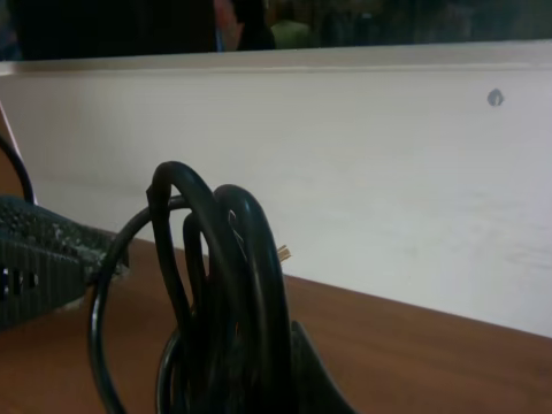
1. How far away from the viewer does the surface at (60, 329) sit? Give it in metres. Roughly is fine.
0.61
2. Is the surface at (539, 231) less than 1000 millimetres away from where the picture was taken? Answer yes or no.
yes
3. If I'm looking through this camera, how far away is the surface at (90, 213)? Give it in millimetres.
920
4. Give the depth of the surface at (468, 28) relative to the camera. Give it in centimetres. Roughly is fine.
48
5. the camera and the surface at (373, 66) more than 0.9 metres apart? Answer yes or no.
no
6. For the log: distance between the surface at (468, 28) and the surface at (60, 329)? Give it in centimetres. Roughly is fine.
75
